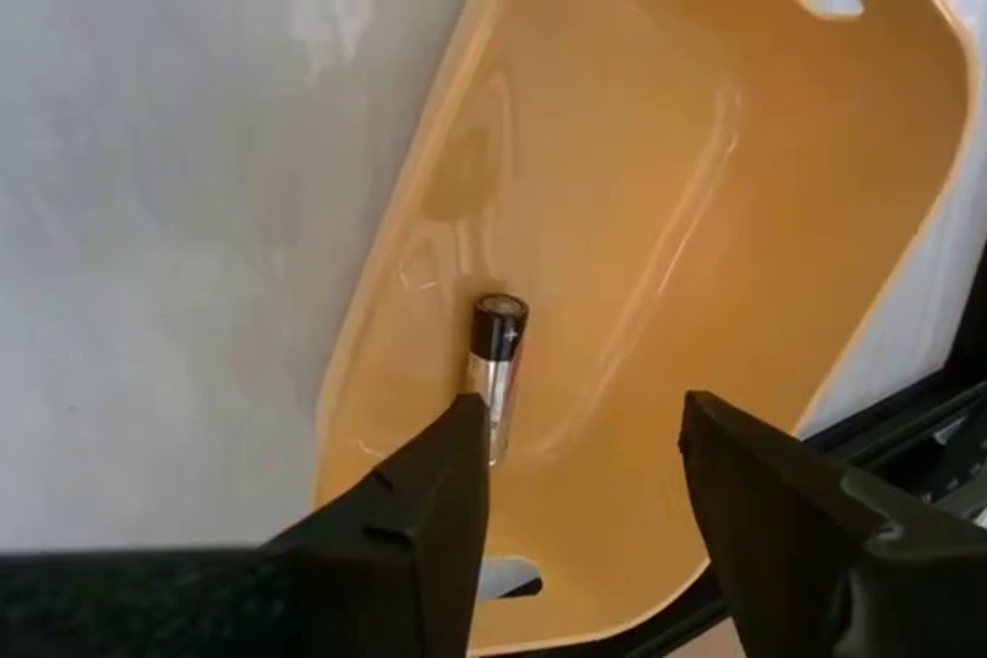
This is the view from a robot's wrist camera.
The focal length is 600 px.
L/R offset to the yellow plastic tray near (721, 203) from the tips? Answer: right: 4.3 cm
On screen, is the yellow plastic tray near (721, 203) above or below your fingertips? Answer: above
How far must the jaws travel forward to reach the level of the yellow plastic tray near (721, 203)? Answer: 7.9 cm
